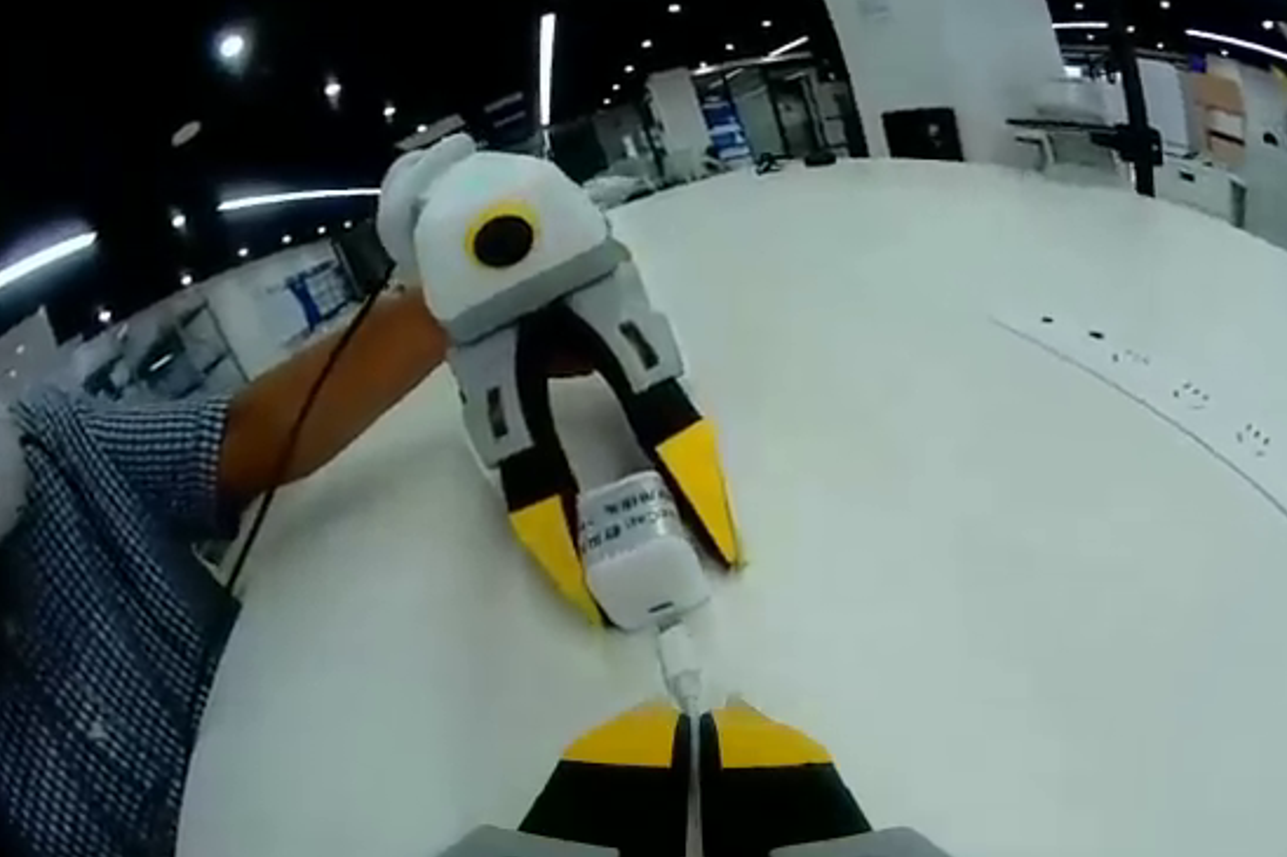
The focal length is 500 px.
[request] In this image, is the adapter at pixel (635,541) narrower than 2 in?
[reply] Yes.
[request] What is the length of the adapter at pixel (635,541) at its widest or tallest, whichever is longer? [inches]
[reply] Looks like 1.9 in.
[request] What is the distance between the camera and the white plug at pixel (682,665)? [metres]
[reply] Approximately 0.136 m.
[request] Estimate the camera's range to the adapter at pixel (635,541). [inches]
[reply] Close to 5.6 in.
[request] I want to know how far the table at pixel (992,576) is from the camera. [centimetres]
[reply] About 13.1 cm.
